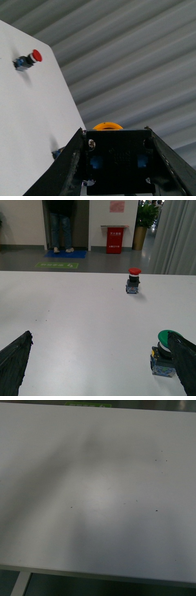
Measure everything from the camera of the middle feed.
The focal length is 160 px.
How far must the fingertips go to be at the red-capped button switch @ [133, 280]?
0.421 meters

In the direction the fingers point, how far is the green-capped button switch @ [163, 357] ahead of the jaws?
0.094 meters

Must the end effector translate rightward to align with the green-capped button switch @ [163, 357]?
yes

